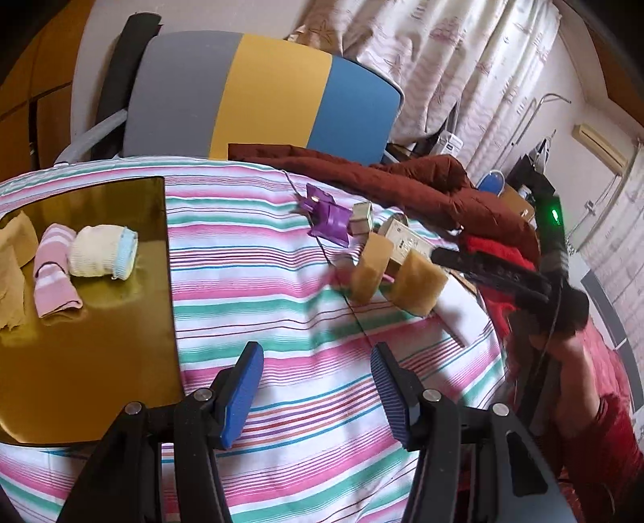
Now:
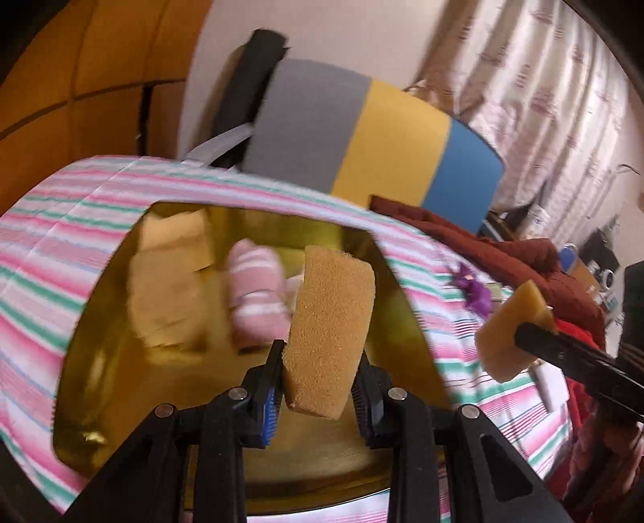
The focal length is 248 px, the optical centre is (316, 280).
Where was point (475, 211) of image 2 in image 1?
[373, 144]
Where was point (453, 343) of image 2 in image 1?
[278, 277]
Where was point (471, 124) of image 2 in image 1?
[358, 58]
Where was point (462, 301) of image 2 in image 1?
[307, 227]
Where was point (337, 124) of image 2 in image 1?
[207, 86]
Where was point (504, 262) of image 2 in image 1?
[383, 181]
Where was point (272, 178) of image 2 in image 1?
[151, 155]
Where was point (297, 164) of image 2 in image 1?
[172, 135]
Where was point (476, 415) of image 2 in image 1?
on the gripper
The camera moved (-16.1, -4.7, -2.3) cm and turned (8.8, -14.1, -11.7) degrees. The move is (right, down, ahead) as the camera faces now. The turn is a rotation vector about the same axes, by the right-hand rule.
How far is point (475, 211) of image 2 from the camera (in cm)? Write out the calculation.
Match in image 1: (373, 144)
Lens distortion: too large to triangulate
Estimated depth ~ 95.7 cm
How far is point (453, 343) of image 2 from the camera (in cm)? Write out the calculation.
Match in image 1: (278, 277)
Lens distortion: too large to triangulate
Estimated depth ~ 28.4 cm
